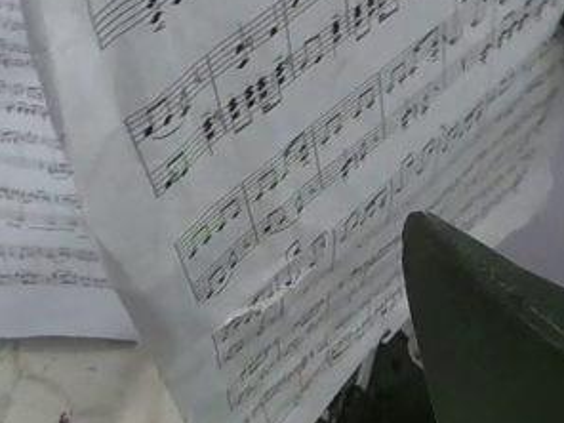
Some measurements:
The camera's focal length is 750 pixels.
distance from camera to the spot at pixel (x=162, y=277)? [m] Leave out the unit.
0.167
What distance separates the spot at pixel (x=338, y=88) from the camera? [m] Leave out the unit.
0.177
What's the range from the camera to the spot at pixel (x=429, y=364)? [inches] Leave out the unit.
5.3
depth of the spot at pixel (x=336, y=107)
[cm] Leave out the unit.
18.1
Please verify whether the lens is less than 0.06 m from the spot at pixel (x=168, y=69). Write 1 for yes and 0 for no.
0
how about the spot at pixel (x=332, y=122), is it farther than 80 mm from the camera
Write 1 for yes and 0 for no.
1
